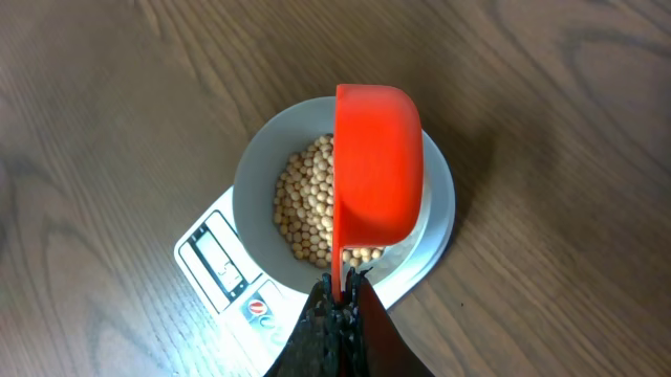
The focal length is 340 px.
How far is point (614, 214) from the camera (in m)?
0.237
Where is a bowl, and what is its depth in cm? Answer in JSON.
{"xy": [304, 122], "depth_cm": 22.4}
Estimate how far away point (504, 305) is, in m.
0.243
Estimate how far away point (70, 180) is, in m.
0.348
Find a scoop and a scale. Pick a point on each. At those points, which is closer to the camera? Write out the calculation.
Scoop: pixel (379, 160), depth ≈ 10.6 cm
Scale: pixel (255, 307), depth ≈ 26.3 cm
Compare the depths: 10.6 < 26.3
Closer to the camera: scoop
